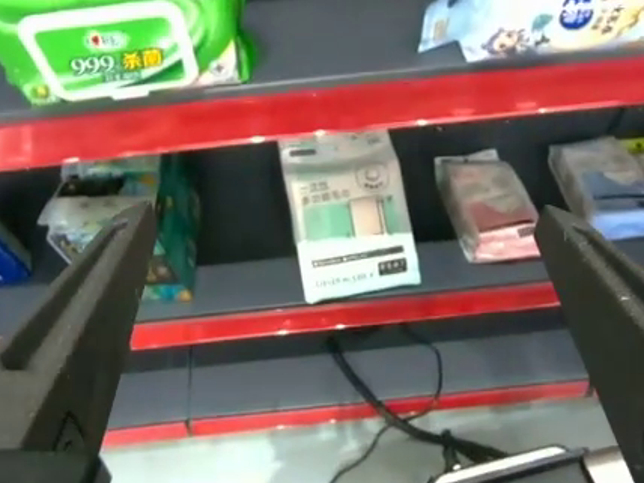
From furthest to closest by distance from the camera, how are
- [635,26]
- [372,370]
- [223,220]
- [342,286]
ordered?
[372,370] → [223,220] → [342,286] → [635,26]

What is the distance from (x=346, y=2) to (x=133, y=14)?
22.2 centimetres

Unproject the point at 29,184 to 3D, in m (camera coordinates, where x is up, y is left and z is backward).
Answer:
(0.089, 0.454, -0.761)

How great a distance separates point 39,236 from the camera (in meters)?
0.779

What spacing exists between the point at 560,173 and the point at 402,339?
46.8cm

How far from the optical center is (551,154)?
861 mm

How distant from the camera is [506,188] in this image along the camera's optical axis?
79.5 cm

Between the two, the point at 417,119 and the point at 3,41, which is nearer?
the point at 3,41

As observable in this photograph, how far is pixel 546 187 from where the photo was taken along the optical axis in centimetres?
85.2

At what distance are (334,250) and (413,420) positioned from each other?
0.589 metres

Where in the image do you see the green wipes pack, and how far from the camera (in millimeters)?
(103,32), 344 millimeters

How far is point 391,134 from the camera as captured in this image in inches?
32.55

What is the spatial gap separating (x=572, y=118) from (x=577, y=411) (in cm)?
68.7

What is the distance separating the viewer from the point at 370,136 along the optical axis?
76.4 centimetres

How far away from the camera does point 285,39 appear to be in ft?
1.464

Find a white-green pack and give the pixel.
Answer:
(348, 211)

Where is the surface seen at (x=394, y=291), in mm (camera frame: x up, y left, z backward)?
(-72, -106, -730)

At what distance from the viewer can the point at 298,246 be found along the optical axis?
2.331 ft

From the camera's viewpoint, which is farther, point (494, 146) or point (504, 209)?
point (494, 146)
